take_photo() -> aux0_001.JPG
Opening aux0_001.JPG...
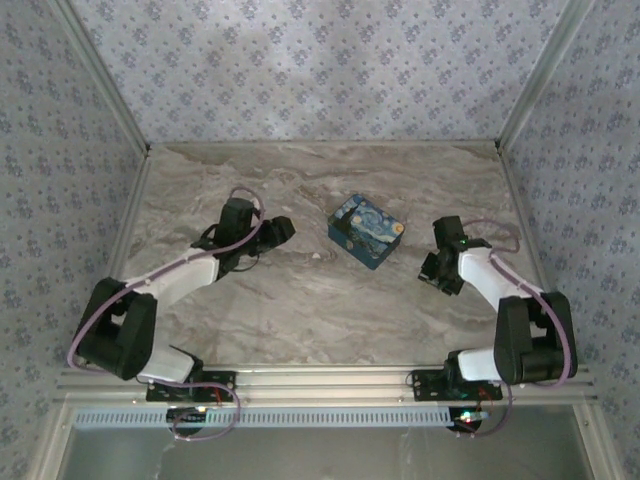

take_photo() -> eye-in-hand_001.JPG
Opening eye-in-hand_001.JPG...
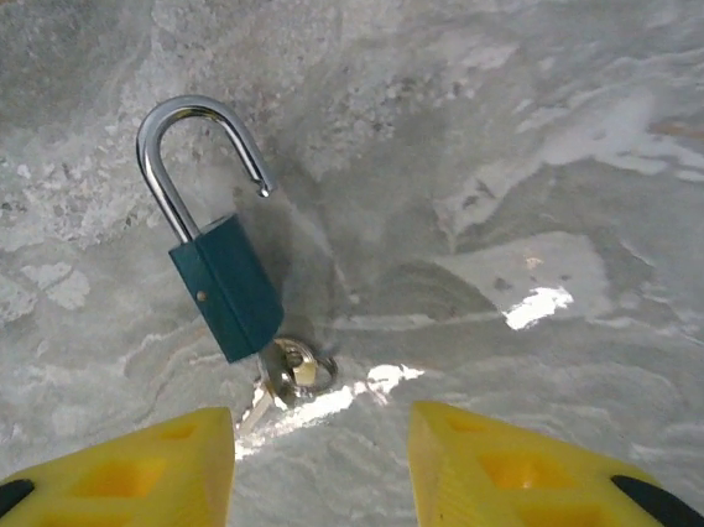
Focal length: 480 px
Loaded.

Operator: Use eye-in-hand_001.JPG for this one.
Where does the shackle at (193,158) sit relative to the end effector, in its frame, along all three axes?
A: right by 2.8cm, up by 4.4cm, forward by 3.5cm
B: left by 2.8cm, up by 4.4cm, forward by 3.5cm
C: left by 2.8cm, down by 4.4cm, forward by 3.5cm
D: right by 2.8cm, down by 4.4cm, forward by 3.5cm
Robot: B
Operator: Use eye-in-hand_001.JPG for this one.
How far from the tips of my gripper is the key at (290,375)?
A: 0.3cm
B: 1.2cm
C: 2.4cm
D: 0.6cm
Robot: C
